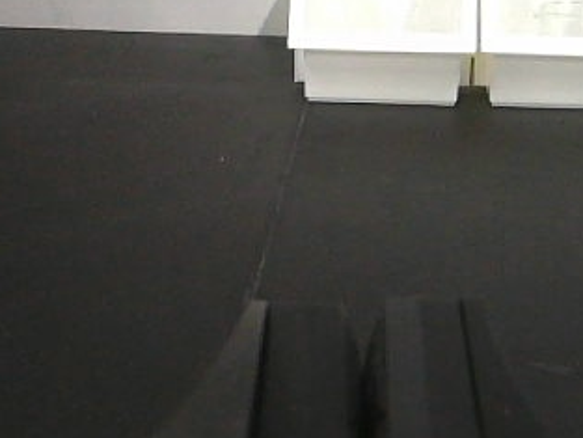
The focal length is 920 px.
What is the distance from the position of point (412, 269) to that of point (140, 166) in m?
0.232

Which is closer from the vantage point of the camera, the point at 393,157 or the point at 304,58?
the point at 393,157

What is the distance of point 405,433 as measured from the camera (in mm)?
90

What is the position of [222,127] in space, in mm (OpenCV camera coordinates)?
(-53, -72, 730)

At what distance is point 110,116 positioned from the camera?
0.755 m

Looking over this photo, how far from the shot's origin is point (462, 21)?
731 millimetres

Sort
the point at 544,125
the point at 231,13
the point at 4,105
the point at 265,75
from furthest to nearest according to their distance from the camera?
1. the point at 231,13
2. the point at 265,75
3. the point at 4,105
4. the point at 544,125

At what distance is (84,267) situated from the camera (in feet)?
1.773

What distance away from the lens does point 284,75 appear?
84.6 cm

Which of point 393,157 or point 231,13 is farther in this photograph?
point 231,13

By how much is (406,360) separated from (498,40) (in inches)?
26.01

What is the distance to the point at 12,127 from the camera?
2.415 feet

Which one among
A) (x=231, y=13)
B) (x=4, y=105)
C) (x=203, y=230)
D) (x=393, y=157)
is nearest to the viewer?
(x=203, y=230)

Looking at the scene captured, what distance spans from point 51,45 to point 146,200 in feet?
1.260

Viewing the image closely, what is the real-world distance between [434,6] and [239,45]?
21.6cm

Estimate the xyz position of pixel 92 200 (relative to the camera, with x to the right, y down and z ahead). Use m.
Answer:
(-0.128, -0.013, 0.618)

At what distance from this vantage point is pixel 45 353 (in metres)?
0.466

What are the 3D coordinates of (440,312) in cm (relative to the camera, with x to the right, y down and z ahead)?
(1.8, 1.1, 10.9)

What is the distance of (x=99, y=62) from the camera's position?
2.910 feet

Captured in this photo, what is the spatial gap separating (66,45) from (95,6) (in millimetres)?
75

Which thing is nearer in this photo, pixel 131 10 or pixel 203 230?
pixel 203 230

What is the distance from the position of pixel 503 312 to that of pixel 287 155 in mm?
243

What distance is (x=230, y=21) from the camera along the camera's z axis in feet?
3.213
